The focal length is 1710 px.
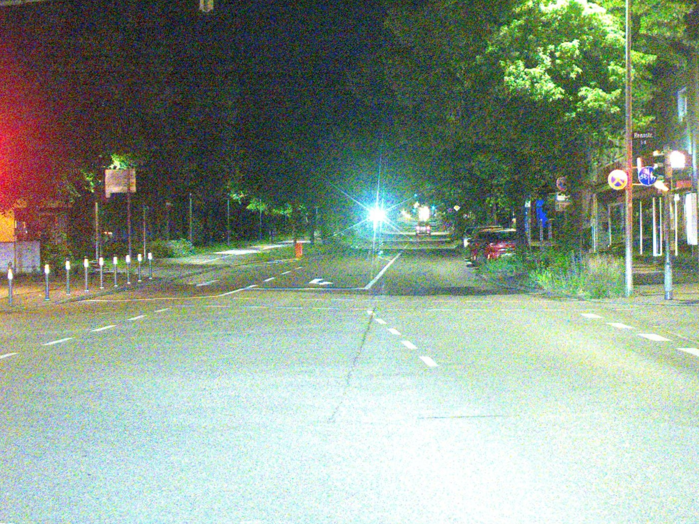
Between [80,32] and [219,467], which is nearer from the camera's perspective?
[219,467]

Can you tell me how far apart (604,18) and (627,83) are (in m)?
2.69

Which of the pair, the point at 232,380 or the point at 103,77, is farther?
the point at 103,77

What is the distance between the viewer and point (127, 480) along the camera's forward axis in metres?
10.2

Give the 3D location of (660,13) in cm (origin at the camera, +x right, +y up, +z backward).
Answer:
(744, 592, -4080)

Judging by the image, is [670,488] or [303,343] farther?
[303,343]

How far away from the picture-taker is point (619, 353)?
838 inches

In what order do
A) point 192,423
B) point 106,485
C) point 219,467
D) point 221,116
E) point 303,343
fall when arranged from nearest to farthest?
point 106,485
point 219,467
point 192,423
point 303,343
point 221,116

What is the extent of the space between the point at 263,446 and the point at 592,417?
10.3ft

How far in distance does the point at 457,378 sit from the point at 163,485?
7674 mm

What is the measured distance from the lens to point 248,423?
516 inches

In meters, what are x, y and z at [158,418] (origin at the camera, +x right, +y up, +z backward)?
(-1.50, -1.22, -13.47)

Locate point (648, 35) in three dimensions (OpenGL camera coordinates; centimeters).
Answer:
(744, 560, -4249)

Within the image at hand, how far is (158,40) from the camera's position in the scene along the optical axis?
64855 mm

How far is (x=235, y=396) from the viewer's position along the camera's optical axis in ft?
50.3

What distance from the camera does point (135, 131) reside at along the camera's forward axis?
197 ft

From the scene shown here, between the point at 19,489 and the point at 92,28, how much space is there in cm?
5087

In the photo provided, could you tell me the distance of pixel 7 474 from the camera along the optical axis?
10423 mm

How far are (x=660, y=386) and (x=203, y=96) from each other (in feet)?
175

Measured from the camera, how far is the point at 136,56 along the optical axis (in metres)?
58.3

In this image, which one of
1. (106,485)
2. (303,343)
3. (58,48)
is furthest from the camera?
(58,48)

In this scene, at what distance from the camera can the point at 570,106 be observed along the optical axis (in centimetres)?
3967

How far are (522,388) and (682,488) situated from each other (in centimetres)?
620
